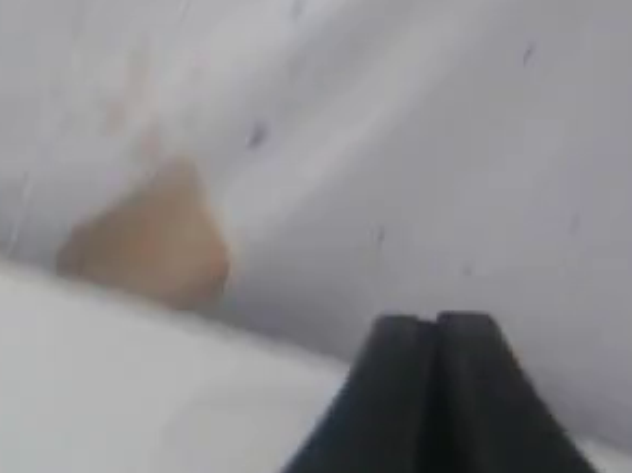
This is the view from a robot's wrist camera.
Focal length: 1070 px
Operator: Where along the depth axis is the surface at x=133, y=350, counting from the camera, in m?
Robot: 0.692 metres
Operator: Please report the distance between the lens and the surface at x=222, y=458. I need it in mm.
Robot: 367 millimetres
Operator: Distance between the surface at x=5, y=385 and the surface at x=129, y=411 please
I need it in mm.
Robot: 67 millimetres
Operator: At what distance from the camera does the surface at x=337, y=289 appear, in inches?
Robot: 30.9 inches
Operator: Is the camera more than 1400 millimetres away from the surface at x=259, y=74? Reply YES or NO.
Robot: NO
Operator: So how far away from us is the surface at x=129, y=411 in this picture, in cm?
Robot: 62.4 centimetres
